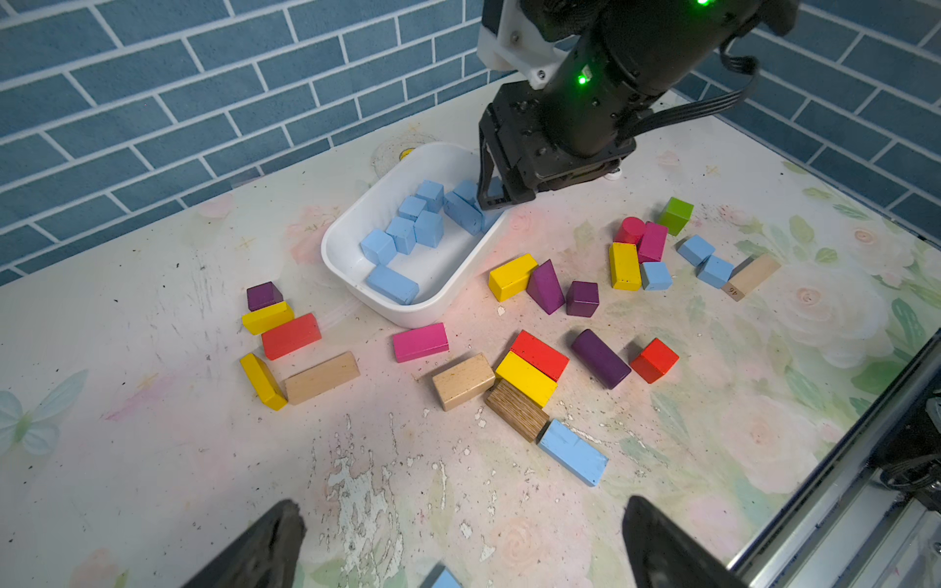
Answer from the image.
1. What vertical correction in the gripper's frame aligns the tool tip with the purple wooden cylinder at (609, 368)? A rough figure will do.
down: 11 centimeters
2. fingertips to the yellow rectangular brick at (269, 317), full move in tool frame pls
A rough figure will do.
left: 22 centimeters; down: 8 centimeters; forward: 27 centimeters
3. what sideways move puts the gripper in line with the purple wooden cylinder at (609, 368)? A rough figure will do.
right: 15 centimeters
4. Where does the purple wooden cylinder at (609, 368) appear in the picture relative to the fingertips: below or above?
above
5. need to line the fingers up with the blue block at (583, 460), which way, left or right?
right
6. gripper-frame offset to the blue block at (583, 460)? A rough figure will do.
right: 12 centimeters; down: 17 centimeters; forward: 16 centimeters
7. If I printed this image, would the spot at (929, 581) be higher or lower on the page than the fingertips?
lower
